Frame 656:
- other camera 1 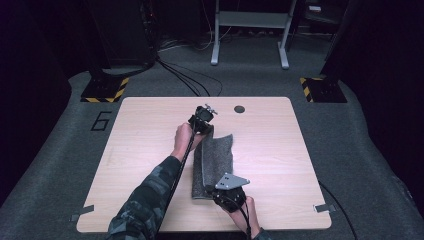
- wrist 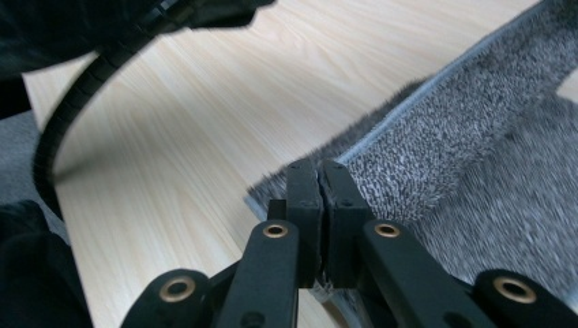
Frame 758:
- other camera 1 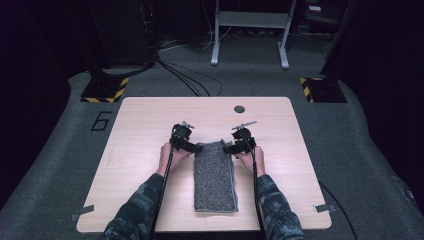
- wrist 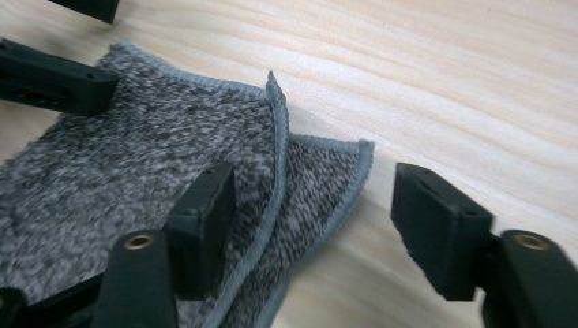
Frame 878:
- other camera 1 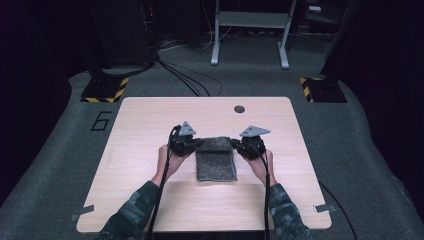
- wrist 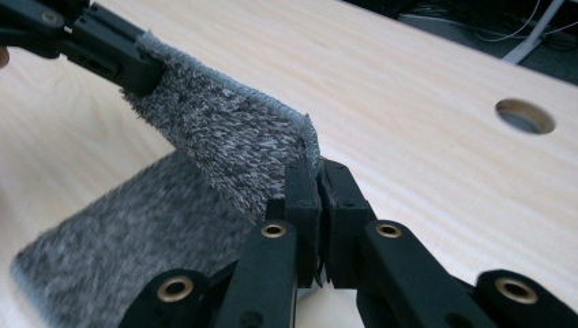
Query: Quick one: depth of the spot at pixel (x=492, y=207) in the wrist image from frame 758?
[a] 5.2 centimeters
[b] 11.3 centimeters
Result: b
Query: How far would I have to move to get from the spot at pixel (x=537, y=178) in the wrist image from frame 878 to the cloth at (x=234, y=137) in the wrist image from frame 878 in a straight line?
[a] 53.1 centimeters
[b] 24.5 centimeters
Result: b
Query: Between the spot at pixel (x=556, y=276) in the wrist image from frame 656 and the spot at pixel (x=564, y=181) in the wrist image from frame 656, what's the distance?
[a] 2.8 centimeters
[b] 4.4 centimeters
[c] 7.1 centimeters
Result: c
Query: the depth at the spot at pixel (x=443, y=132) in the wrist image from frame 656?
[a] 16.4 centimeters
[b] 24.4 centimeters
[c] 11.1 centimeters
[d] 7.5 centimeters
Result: a
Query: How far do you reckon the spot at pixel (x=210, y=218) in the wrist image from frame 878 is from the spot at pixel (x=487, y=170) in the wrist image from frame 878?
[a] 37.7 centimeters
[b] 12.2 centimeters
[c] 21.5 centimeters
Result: c
